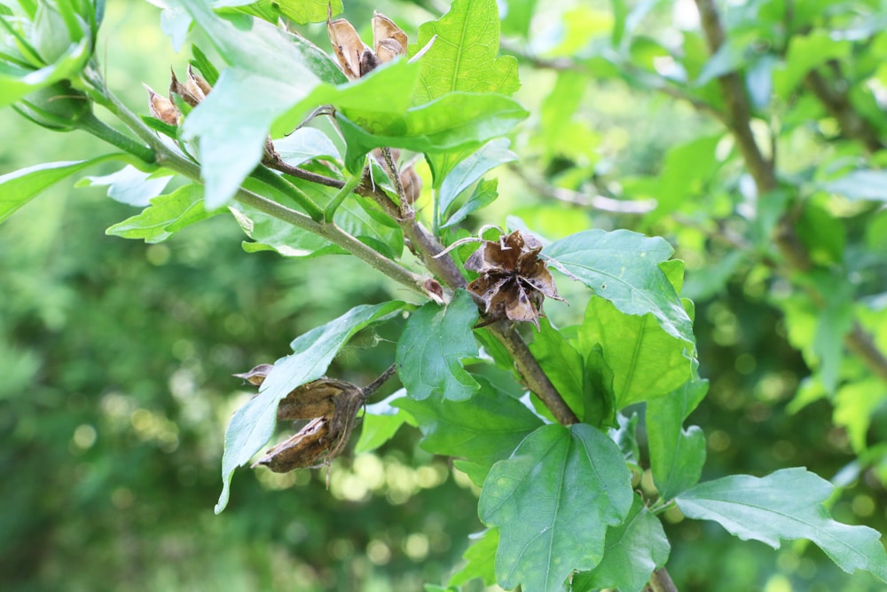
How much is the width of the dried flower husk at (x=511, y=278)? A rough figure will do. 1 inch
